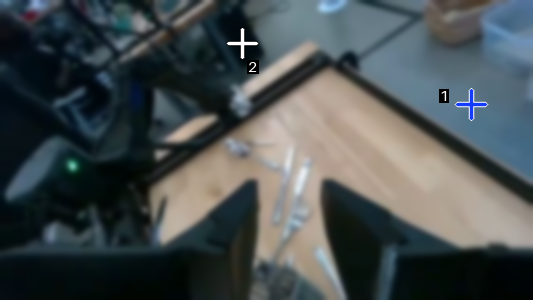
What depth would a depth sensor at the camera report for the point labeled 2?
That's 261.3 cm.

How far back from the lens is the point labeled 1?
About 151.0 cm.

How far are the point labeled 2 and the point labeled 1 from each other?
My estimate is 192.5 cm.

